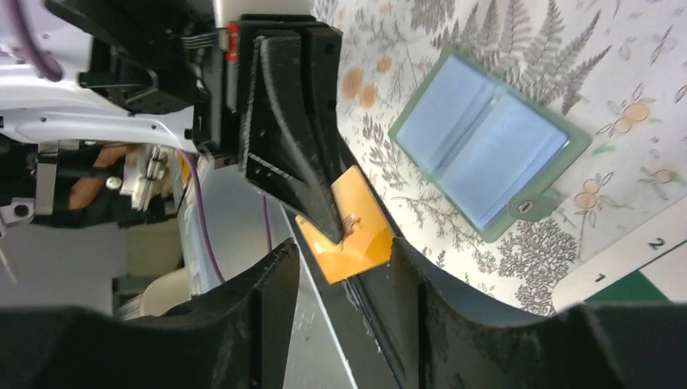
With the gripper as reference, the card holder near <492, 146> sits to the right.
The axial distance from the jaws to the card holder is 12.7 cm.
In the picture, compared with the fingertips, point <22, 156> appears higher.
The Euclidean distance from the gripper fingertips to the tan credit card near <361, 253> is 5.4 cm.
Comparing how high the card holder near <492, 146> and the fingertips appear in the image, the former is higher.
